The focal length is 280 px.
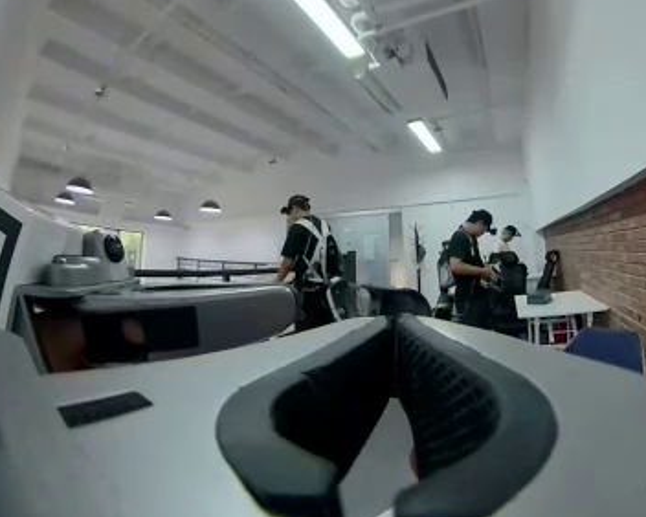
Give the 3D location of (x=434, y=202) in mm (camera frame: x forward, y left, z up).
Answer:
(4828, -2051, 993)

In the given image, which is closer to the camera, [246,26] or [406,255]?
[246,26]

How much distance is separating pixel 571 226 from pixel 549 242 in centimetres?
162.5

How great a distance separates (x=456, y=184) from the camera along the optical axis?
180.96 inches

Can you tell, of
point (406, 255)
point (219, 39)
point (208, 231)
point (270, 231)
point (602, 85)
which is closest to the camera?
point (602, 85)

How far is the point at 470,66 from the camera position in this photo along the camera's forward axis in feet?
7.44

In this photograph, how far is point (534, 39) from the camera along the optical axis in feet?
4.54

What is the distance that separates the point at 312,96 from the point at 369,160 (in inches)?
85.71

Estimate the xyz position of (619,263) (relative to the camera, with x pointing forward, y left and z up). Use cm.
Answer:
(105.6, -164.0, -14.8)

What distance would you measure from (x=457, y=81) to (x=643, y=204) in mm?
2690

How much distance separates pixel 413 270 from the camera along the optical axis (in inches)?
200.84

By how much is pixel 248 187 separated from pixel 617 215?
6415mm

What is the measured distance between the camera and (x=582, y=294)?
1.75 metres

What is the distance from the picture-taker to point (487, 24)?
159.9 centimetres

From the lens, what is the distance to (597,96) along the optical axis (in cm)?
71.2

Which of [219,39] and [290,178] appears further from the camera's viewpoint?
[290,178]

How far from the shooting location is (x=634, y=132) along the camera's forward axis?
0.52 meters

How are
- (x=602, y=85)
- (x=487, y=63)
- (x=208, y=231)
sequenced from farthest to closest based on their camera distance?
(x=208, y=231) → (x=487, y=63) → (x=602, y=85)

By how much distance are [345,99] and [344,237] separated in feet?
9.33

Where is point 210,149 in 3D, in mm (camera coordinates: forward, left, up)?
(5651, 2492, 2185)

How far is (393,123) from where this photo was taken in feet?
14.41

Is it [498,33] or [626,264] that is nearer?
[626,264]

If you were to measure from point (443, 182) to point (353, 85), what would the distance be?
2570 mm
